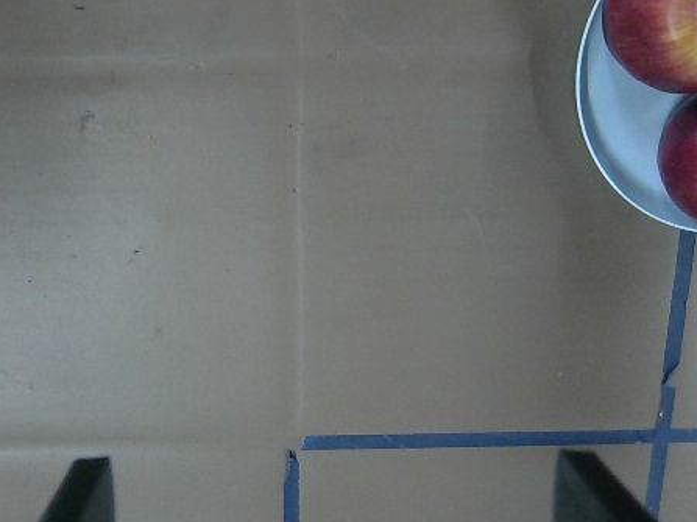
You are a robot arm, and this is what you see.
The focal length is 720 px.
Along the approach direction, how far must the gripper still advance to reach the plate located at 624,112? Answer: It's 254 millimeters.
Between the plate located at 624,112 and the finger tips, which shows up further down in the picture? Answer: The finger tips are further down in the picture.
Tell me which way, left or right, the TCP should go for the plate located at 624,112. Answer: Right!
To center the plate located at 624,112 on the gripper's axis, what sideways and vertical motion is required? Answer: Move the gripper 183 millimeters right and 90 millimeters up.
